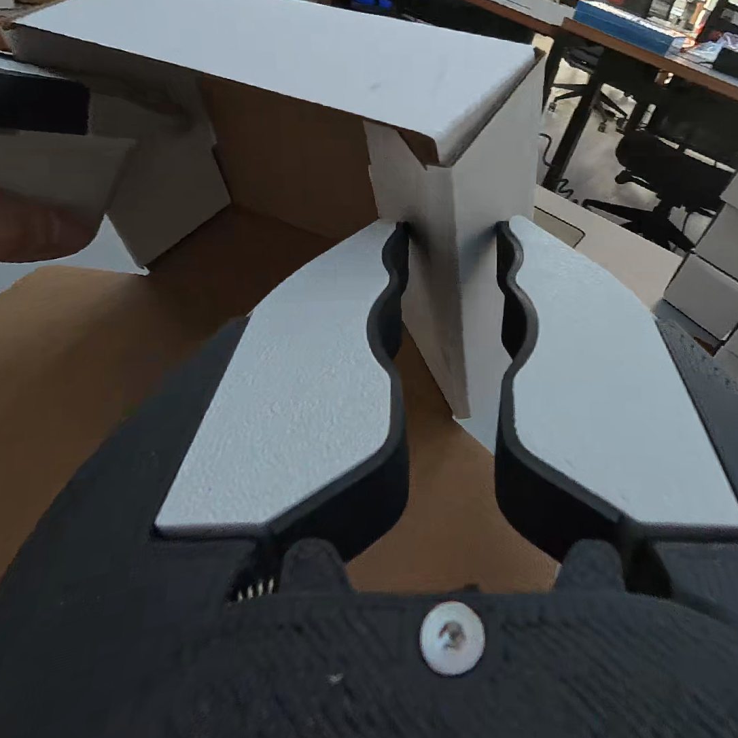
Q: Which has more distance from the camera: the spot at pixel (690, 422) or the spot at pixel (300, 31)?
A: spot at pixel (300, 31)
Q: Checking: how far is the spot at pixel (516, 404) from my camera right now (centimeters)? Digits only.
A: 7.8
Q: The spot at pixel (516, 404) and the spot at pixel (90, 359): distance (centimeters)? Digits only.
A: 18.5
